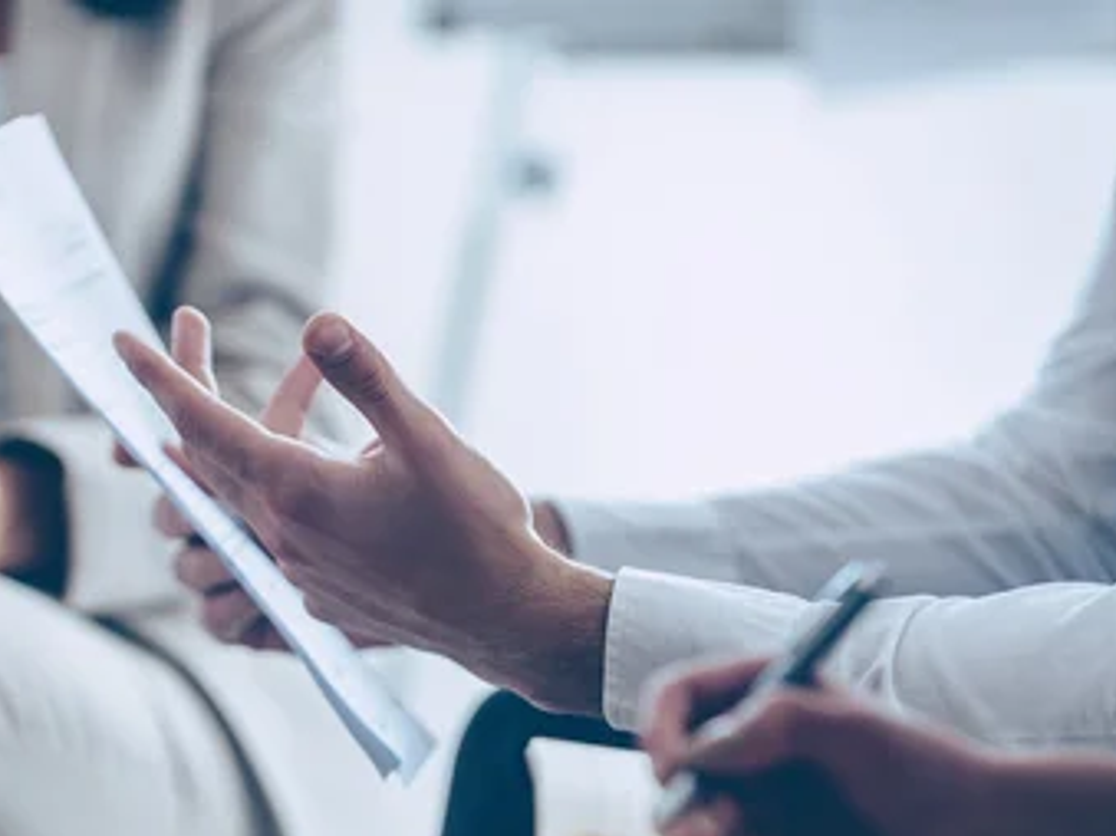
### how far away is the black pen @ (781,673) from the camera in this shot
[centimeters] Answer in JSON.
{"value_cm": 109.2}

